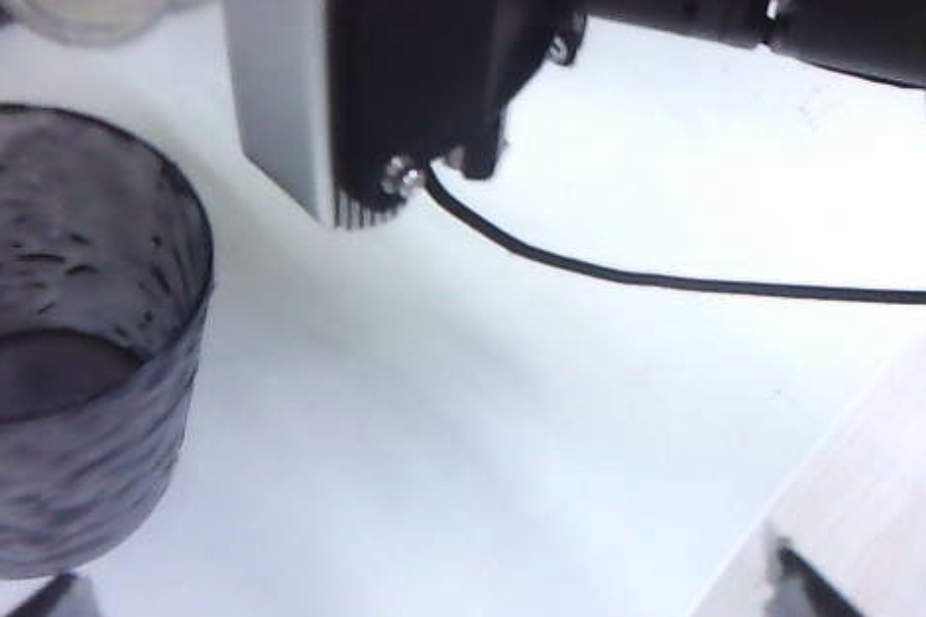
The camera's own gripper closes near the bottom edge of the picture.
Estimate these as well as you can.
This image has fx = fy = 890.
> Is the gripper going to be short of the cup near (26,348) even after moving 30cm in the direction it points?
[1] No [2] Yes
1
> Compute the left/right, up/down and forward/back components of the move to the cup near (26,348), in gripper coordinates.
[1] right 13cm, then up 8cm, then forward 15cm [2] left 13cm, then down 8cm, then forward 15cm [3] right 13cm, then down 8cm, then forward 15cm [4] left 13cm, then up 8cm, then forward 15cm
2
